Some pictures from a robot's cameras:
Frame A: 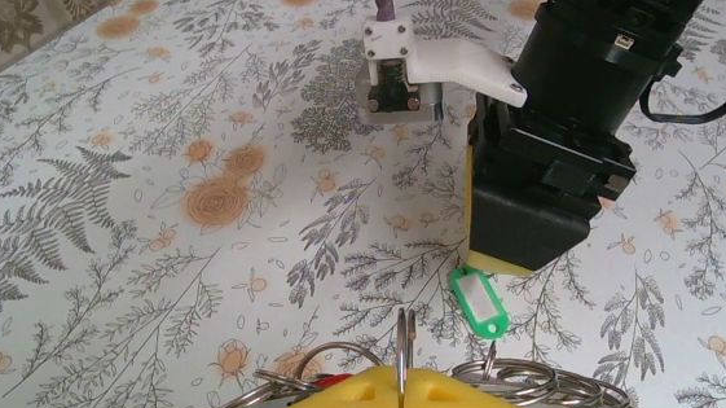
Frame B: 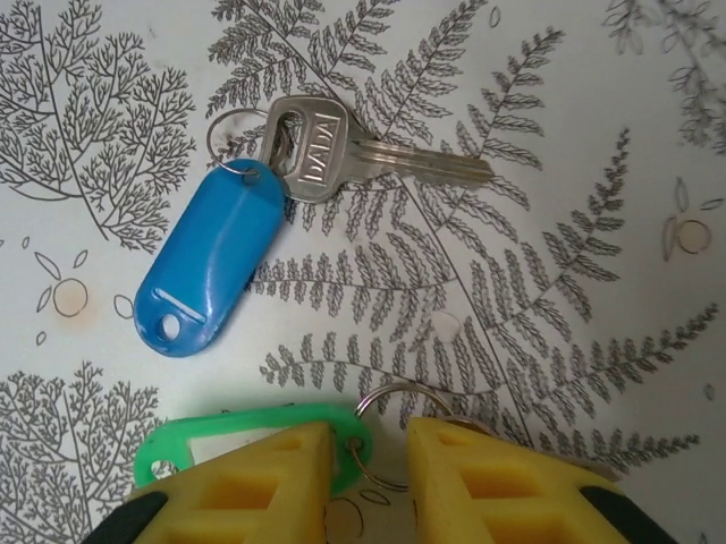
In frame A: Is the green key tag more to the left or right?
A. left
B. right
B
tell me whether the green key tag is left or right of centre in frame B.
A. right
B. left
B
